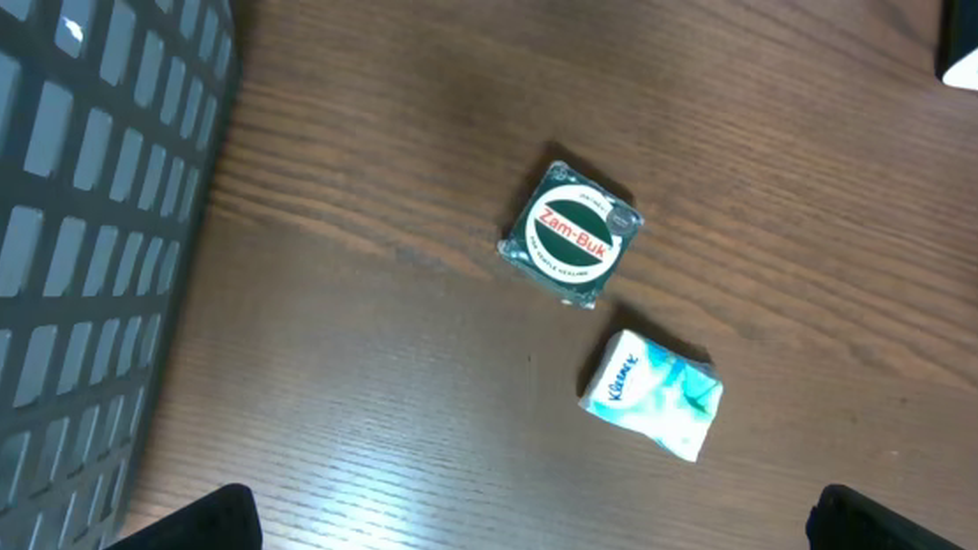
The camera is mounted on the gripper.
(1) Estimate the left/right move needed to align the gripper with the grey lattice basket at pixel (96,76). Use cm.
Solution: The left-right offset of the grey lattice basket with respect to the end effector is 13.4 centimeters to the left.
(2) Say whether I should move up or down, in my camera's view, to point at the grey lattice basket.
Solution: In the gripper's camera frame, the direction toward the grey lattice basket is up.
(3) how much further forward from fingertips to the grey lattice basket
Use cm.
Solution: Moving straight along its axis, the tool tip reaches the level of the grey lattice basket after 12.0 centimeters.
